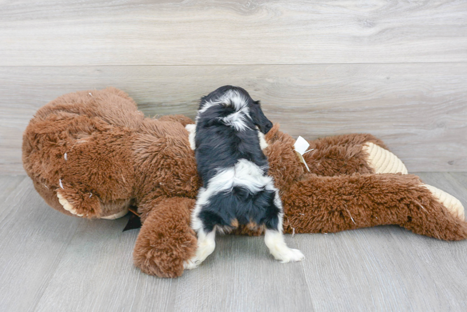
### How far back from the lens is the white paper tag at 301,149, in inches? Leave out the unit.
32

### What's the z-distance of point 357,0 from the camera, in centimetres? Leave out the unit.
81

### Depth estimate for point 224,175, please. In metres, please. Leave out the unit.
0.68

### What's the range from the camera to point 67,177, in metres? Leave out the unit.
0.70

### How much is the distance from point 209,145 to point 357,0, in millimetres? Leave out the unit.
367

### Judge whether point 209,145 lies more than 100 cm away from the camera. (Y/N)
N

